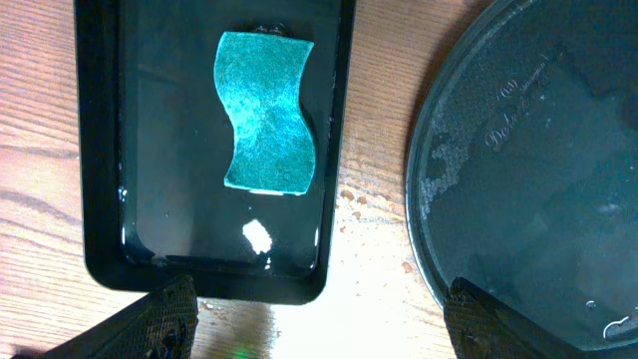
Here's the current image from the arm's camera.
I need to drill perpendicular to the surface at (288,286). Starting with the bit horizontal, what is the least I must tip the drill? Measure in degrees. 5°.
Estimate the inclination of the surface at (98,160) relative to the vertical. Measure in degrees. 7°.
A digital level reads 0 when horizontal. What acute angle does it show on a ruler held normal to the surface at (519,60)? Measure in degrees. 88°.
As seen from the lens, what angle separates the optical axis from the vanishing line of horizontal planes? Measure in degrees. 79°.
